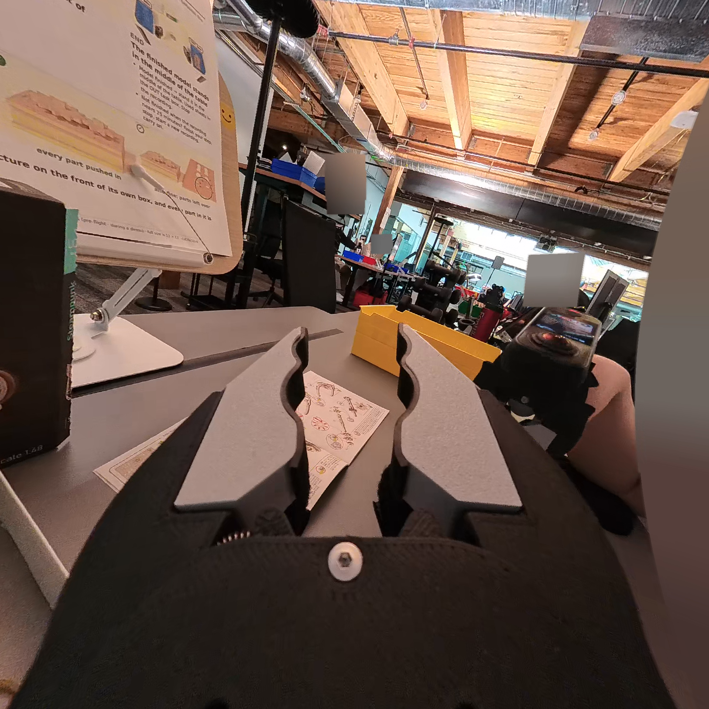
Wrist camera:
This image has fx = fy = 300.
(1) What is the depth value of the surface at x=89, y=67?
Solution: 23.2 centimeters
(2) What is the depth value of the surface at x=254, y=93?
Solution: 479.2 centimeters
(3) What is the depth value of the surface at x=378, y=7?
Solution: 336.8 centimeters
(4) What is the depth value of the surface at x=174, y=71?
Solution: 29.0 centimeters
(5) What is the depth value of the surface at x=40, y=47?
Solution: 20.7 centimeters
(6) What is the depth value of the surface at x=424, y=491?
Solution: 6.8 centimeters
